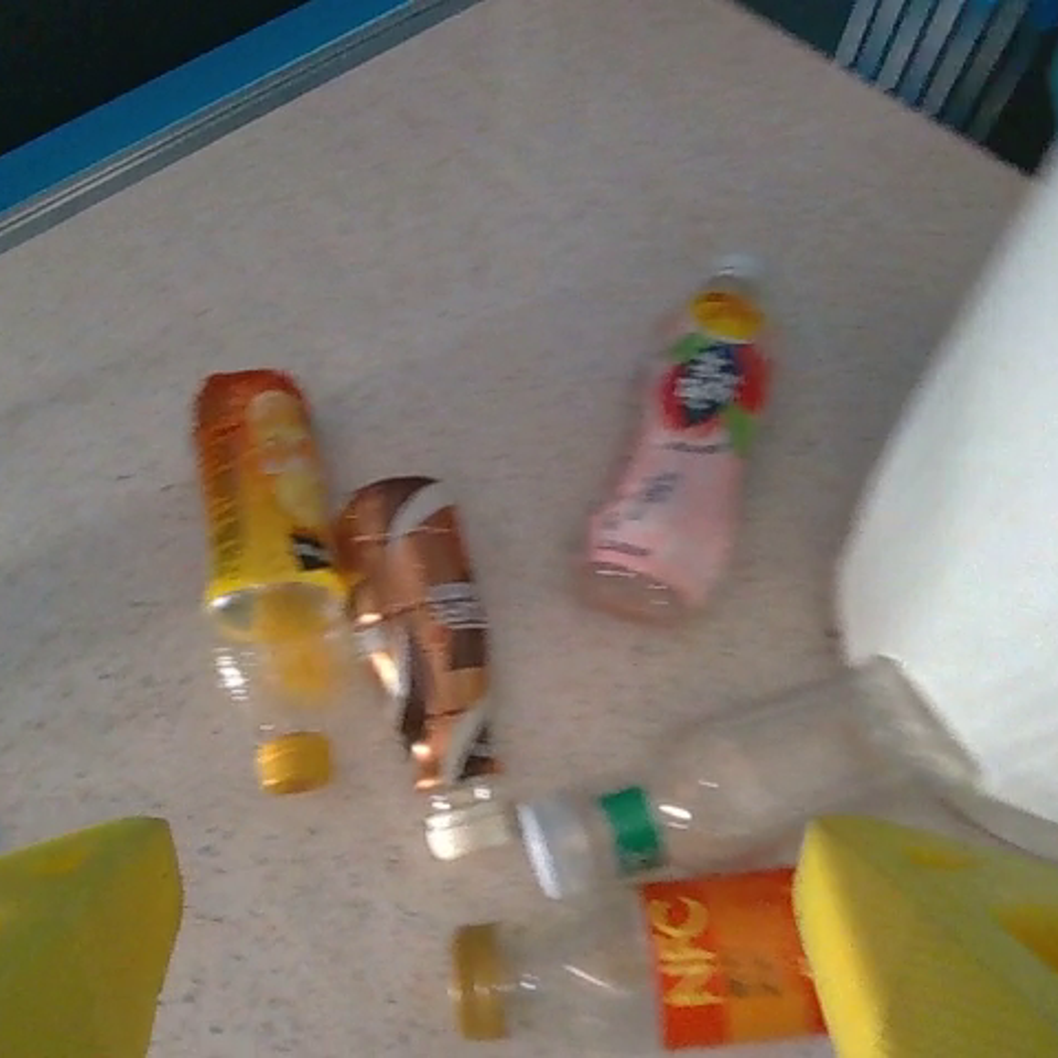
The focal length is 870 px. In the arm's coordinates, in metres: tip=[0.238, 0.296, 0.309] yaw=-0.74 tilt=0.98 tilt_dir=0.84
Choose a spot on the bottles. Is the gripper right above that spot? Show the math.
Bottles: at (679, 452)
Going straight down, the gripper lands at: (494, 976)
Offset right in the picture ≈ 0.089 m
Offset up in the picture ≈ 0.214 m
Picture right, in the arm's axes = (cos(yaw), sin(yaw)) = (cos(-0.74), sin(-0.74)) = (0.738, -0.674)
Picture up, in the arm's axes = (-sin(yaw), cos(yaw)) = (0.674, 0.738)
Move = offset right × picture right + offset up × picture up = 0.089 × (0.738, -0.674) + 0.214 × (0.674, 0.738) = (0.210, 0.098) m
New position = tip + move = (0.238, 0.296) + (0.210, 0.098) = (0.448, 0.394) m
Length of the move = √(0.210² + 0.098²) = 0.232 m
Lined up (within 0.02 m)? 0.232 ≥ 0.02, so no
